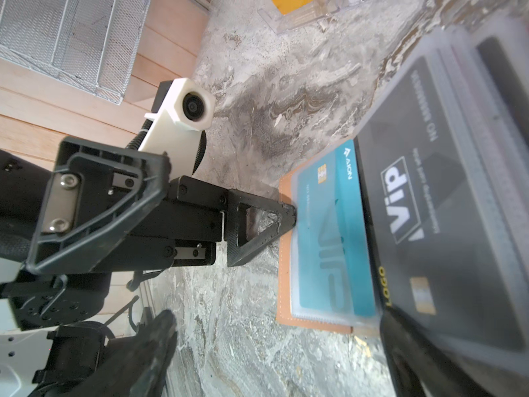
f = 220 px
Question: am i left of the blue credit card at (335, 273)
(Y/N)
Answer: Y

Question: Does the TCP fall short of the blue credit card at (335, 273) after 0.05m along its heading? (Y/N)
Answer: N

